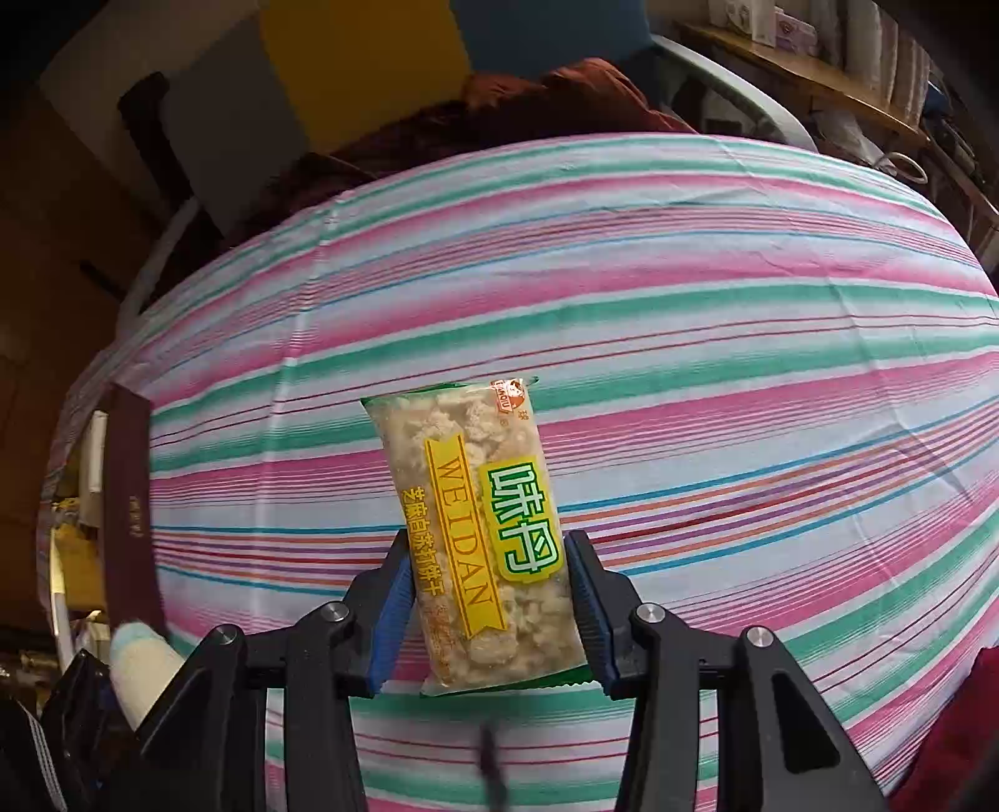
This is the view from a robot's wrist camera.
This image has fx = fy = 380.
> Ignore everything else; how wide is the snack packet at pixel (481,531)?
4 cm
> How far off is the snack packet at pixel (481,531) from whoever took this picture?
10 cm
